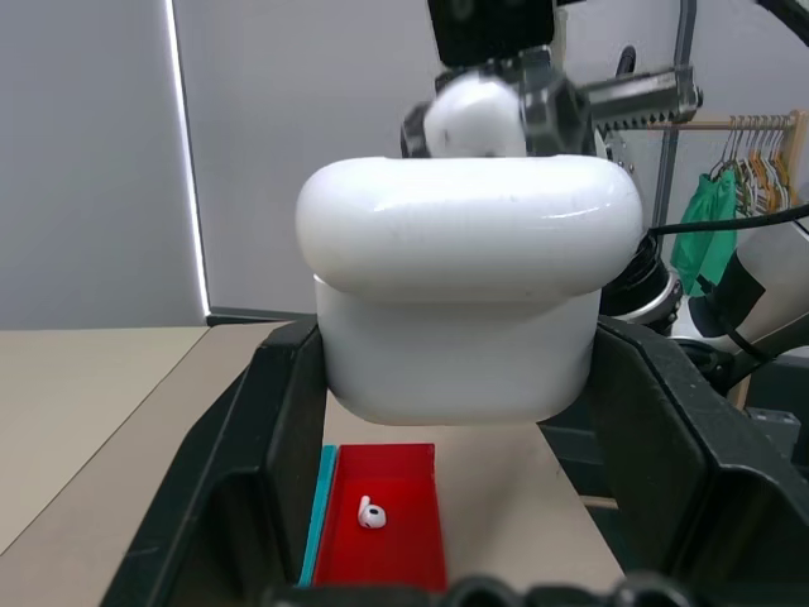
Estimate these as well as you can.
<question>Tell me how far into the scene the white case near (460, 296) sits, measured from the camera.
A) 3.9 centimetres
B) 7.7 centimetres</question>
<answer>B</answer>
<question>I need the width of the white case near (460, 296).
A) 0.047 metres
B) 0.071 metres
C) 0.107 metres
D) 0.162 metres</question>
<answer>A</answer>
